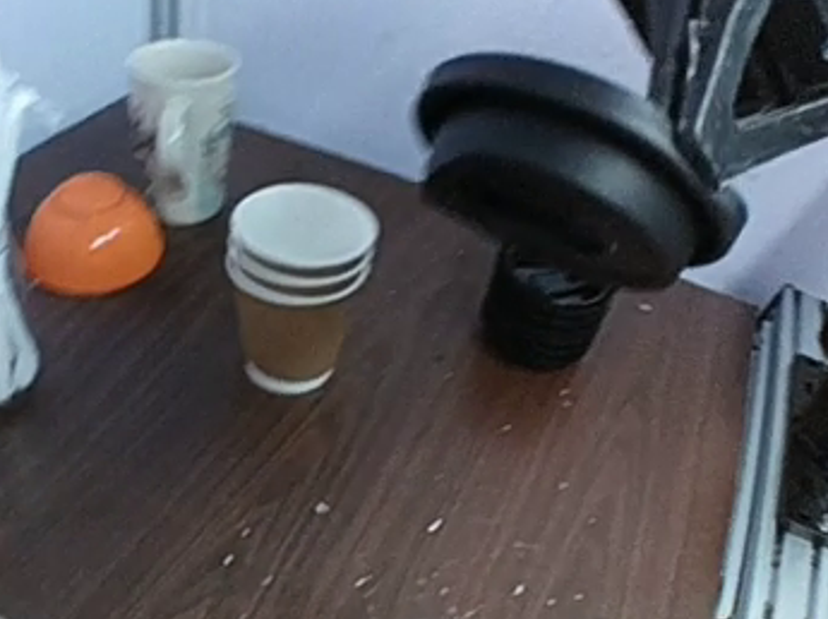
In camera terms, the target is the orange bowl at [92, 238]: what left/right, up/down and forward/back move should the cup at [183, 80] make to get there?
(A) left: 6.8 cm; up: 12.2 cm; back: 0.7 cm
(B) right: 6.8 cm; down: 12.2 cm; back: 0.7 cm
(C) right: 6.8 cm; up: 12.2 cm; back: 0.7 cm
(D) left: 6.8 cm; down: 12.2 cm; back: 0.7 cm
(D) left: 6.8 cm; down: 12.2 cm; back: 0.7 cm
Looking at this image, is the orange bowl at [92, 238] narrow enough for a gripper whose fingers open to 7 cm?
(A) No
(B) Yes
(A) No
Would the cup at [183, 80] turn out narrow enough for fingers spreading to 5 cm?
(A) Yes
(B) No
(B) No
